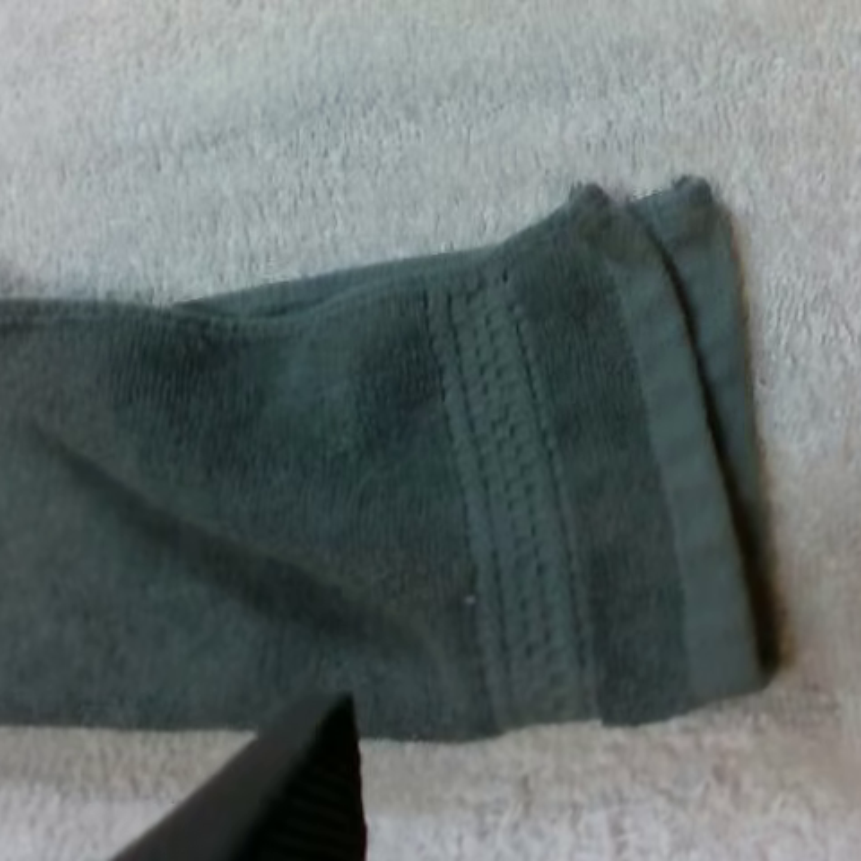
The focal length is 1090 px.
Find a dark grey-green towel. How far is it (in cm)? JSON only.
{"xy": [442, 488], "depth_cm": 30.0}
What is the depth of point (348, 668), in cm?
30.6
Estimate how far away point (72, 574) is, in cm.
33.6
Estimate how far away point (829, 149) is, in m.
0.28
